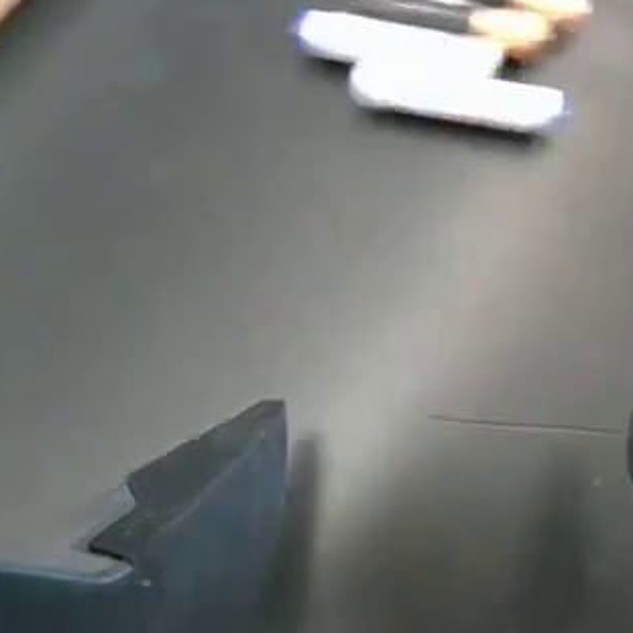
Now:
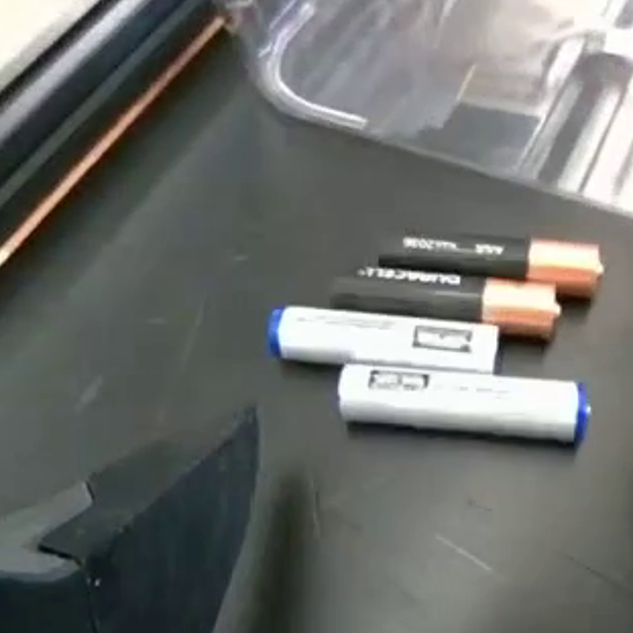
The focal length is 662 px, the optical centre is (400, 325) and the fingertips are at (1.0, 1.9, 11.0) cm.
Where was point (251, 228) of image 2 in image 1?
out of view
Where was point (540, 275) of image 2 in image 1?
[538, 10]
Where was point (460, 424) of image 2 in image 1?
[459, 117]
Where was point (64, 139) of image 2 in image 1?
out of view
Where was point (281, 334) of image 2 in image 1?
[303, 33]
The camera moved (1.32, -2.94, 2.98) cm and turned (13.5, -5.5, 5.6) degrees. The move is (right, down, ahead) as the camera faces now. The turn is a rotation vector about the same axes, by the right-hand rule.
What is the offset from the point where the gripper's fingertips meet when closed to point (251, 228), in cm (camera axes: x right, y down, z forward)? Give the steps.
Same point in image 1: out of view, so can't triangulate
Depth by eye: about 15.4 cm
Right of the camera = (x - centre x) * depth / focal length = (251 - 400) * 15.4 / 662 = -3.5 cm
Down from the camera = (y - centre y) * depth / focal length = (228 - 325) * 15.4 / 662 = -2.3 cm
From the fingertips = (right, down, depth) - fingertips = (-3.5, -2.3, 15.4) - (1.0, 1.9, 11.0) = (-4.5, -4.2, 4.4) cm
Between the fingers? no
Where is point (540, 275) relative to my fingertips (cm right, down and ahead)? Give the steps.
Same point in image 1: (538, 10)
Lens distortion: small
With the camera's turn undone = (538, 10) rotated by (-13.5, 5.5, -5.6) degrees = (569, 166)
Parallax in y = 166 - 275 = -109 px
Pixels from centre = 166 - 325 = -159 px
Depth = (focal length * move down - pixels from centre * move ahead) / parallax = (662 * (-2.94) - (-159) * 2.98) / (-109) = (-1946.28 - (-473.82)) / (-109) = -1472.46 / (-109) = 13.5 cm
Right of the camera = (x - centre x) * depth / focal length = (540 - 400) * 13.5 / 662 = 2.9 cm
Down from the camera = (y - centre y) * depth / focal length = (275 - 325) * 13.5 / 662 = -1.0 cm
From the fingertips = (right, down, depth) - fingertips = (2.9, -1.0, 13.5) - (1.0, 1.9, 11.0) = (1.9, -2.9, 2.5) cm
Between the fingers? no
